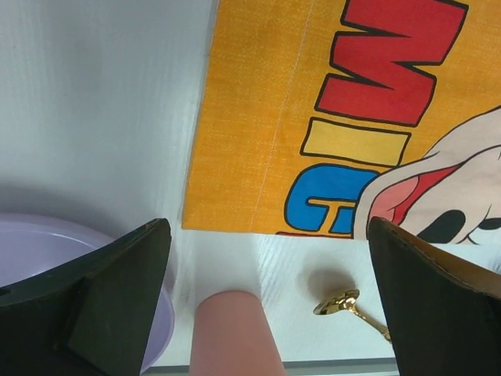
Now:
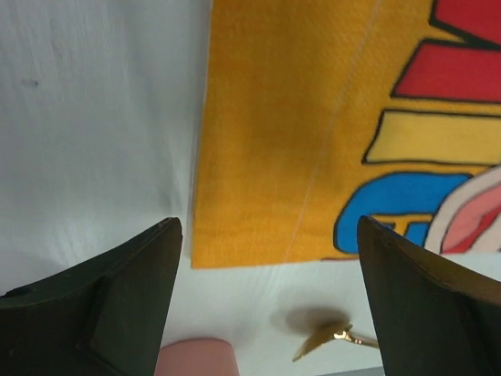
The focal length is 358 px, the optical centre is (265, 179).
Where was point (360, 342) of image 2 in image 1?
[365, 319]
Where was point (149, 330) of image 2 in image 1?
on the gripper
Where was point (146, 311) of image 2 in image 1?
on the gripper
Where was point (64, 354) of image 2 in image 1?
on the gripper
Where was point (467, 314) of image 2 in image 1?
on the gripper
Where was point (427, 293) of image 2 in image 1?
on the gripper
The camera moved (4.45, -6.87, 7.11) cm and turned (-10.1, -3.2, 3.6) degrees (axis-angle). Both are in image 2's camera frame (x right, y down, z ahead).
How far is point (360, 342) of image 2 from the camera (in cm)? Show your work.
Match in image 1: (365, 319)
Lens distortion: small
Corrected for the turn = (365, 319) rotated by (10.1, 3.2, -3.6) degrees = (388, 245)
Shift in y = 245 − 342 = -97 px
Pixels from centre = 245 − 179 = 66 px
Depth = (focal length × move down − pixels from centre × move ahead) ÷ shift = (358 × (-6.87) − 66 × 7.11) ÷ (-97) = (-2459.46 − 469.26) ÷ (-97) = -2928.72 ÷ (-97) = 30.2 cm
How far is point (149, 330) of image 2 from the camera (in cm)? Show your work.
Match in image 1: it moves with the camera, so can't triangulate
Depth by eye ≈ 11.1 cm
